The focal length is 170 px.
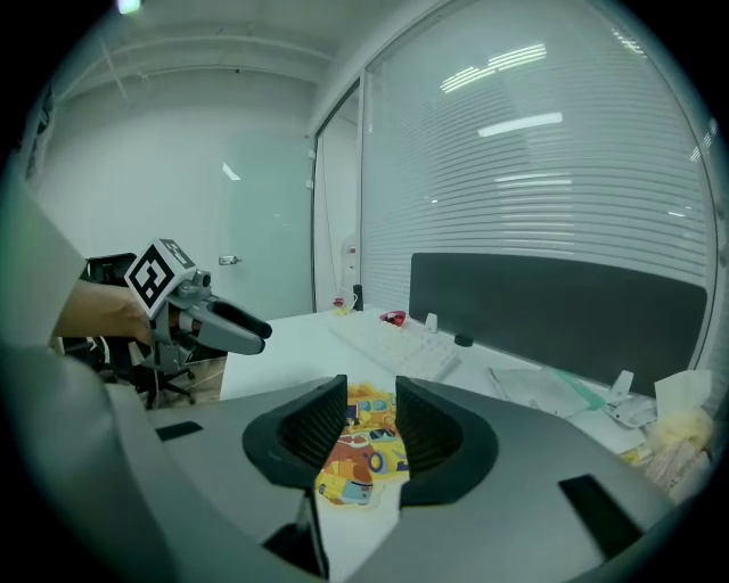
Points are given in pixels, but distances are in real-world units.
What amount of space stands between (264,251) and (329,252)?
2.482 ft

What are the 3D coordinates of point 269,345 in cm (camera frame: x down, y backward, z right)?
(15.2, -43.5, -27.5)

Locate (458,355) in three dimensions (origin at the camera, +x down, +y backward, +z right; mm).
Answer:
(163, -392, 232)

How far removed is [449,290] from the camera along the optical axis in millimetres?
484

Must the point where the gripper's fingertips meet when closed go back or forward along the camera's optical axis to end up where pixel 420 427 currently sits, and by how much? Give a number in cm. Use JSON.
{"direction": "back", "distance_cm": 2.5}

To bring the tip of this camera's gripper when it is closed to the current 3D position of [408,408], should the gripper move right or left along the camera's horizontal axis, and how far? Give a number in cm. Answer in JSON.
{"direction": "right", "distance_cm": 3.3}

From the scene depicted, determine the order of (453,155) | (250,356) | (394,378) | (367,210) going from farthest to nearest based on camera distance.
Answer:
(367,210) > (453,155) > (250,356) > (394,378)

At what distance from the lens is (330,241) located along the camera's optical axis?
2000mm

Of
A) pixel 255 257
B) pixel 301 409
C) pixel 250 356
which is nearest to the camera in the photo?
pixel 301 409

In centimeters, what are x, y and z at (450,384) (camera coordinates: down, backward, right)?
(18.0, -29.2, 16.2)

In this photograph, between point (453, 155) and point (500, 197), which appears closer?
point (500, 197)

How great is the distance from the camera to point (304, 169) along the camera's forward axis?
1478mm

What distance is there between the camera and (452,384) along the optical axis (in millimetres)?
292

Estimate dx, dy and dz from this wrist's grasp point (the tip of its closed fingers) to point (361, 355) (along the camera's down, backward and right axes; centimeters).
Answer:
(10.4, -29.8, -0.6)

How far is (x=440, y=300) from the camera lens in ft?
1.690

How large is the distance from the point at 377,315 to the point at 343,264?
158.7cm

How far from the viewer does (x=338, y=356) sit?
0.400 m

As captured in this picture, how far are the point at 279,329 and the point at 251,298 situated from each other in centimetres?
126.8

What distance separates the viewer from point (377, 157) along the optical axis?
2.387ft

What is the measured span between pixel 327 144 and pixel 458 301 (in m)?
2.019

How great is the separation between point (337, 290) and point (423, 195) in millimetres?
1815

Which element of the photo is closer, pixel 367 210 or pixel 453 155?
pixel 453 155

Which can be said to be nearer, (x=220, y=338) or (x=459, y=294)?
(x=220, y=338)

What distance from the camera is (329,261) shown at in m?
2.037

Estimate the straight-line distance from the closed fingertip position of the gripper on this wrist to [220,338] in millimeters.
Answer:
155

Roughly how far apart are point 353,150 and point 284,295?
1.755 metres

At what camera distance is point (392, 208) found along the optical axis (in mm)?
694
